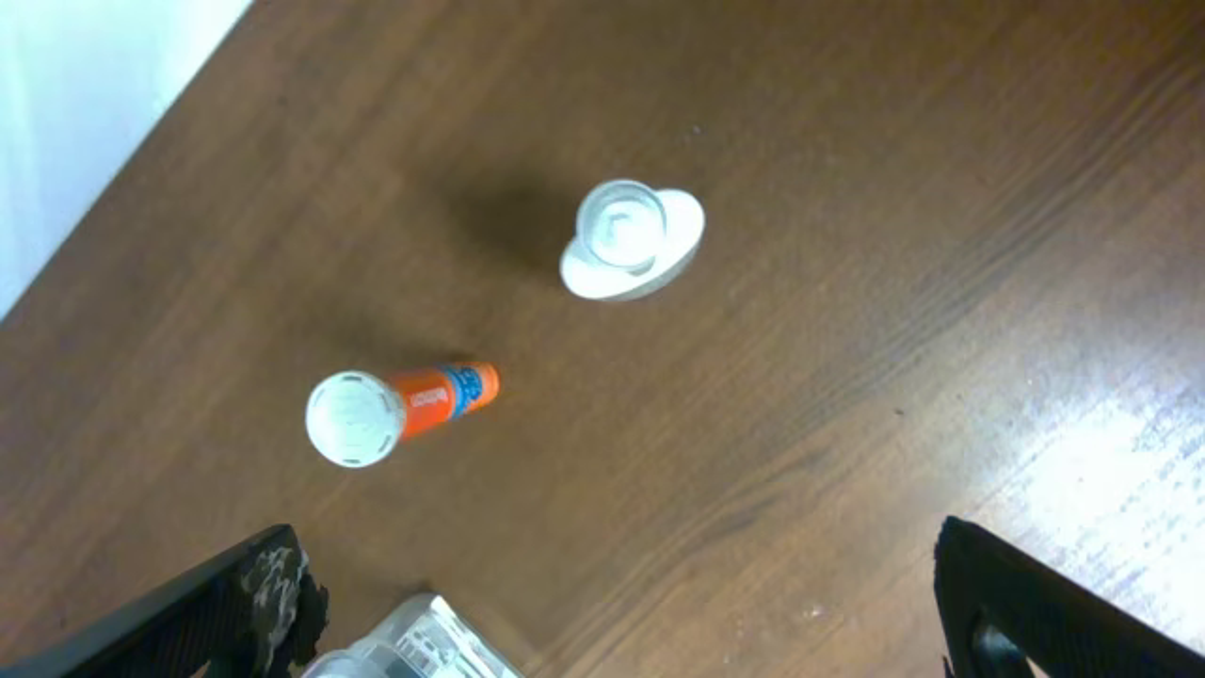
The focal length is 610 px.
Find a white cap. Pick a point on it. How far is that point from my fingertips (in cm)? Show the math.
Where the fingertips would meet: at (595, 561), depth ~ 9.5 cm
White cap: at (353, 411), depth ~ 21.8 cm
Ahead = object depth - fingertip depth = 21.8 - 9.5 = 12.3 cm
Right of the fingertips ~ -8.7 cm
Down from the fingertips ~ -0.8 cm
Distance = sqrt(ahead**2 + right**2 + down**2) = sqrt(12.3**2 + (-8.7)**2 + (-0.8)**2) = 15.1 cm
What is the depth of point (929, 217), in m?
0.317
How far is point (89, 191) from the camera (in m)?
0.382
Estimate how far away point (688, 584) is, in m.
0.340
